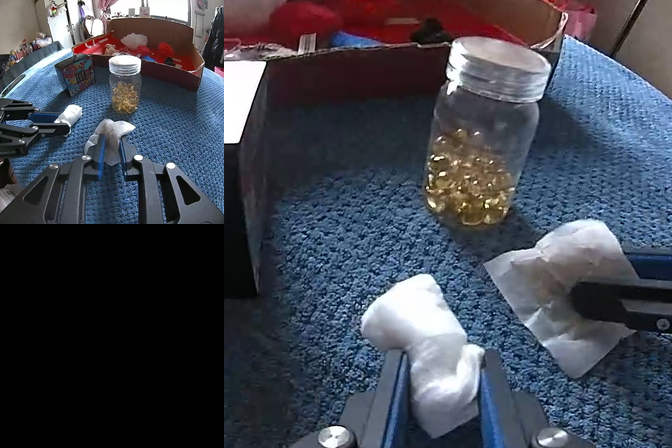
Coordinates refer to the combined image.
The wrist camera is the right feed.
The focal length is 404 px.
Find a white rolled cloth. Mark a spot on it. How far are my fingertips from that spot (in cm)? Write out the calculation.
Where the fingertips would meet: at (440, 365), depth: about 13.1 cm
White rolled cloth: at (418, 323), depth: about 11.4 cm
Forward = object depth - fingertip depth = 11.4 - 13.1 = -1.7 cm
Right of the fingertips: about -0.6 cm
Down from the fingertips: about -1.7 cm
Total distance = sqrt(forward^2 + right^2 + down^2) = sqrt((-1.7)^2 + (-0.6)^2 + (-1.7)^2) = 2.5 cm
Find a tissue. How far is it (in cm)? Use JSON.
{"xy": [546, 277], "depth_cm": 15.2}
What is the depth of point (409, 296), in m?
0.119
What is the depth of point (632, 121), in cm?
31.8
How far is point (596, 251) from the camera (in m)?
0.143
